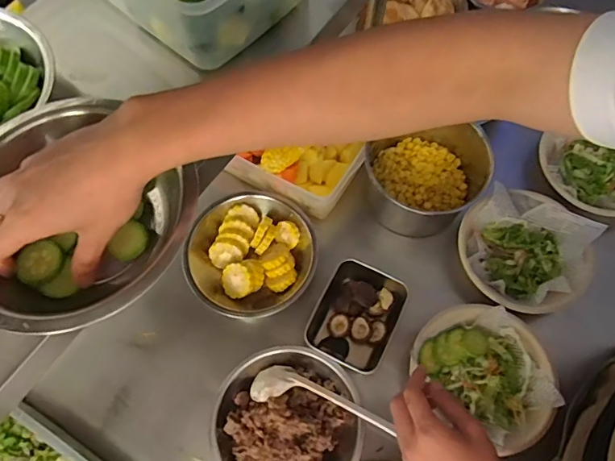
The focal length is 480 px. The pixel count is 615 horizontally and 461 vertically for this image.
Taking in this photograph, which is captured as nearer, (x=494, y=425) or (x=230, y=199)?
(x=494, y=425)

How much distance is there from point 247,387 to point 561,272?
0.468 metres

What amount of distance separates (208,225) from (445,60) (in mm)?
496

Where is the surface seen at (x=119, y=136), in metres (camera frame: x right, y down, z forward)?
(-0.123, -0.062, 0.315)

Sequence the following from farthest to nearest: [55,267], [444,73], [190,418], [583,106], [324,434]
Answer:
[190,418] > [324,434] > [55,267] > [444,73] > [583,106]

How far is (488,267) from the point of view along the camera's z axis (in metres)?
0.702

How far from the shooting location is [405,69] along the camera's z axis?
0.301 metres

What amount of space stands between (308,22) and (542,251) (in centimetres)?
45.7

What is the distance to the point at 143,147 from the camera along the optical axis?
31.2 centimetres

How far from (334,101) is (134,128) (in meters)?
0.132

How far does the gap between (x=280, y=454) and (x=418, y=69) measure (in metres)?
0.482

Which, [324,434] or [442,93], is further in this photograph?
[324,434]

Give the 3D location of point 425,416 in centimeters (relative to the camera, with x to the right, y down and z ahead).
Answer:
(11.0, 17.4, 44.9)

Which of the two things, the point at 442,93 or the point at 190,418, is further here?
the point at 190,418

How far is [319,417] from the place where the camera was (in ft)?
1.979

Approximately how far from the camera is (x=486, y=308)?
25.89 inches

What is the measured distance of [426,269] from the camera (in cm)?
81.6

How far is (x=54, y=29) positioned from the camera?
20.01 inches

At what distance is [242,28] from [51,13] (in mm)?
216

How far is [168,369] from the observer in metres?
0.690

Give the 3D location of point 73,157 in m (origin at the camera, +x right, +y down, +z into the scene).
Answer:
(-0.157, -0.049, 0.323)

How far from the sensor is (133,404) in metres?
0.655

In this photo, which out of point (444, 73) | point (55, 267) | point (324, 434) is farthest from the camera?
point (324, 434)
